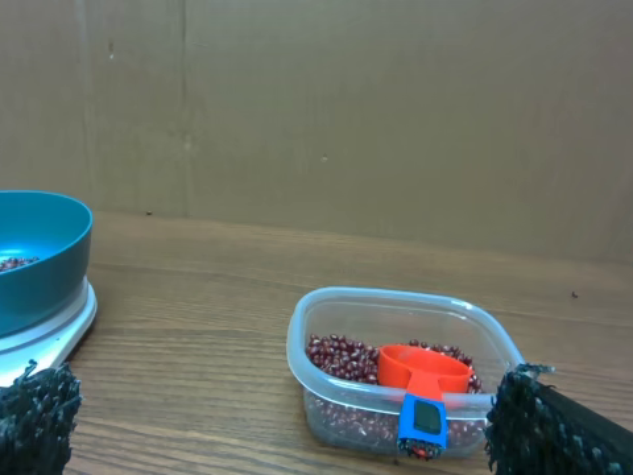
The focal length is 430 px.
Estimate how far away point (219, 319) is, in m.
0.420
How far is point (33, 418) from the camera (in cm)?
7.9
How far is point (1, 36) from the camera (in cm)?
55.6
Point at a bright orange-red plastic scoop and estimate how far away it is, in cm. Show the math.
Position in the image: (408, 370)
Edge pixels: (378, 358), (467, 387)
Span in pixels = √((467 - 378)² + (387 - 358)²) = 94 px
Actual span ≈ 6.0 cm
Depth = focal length × actual span / span in pixels = 430 × 6.0 / 94 = 27.4 cm
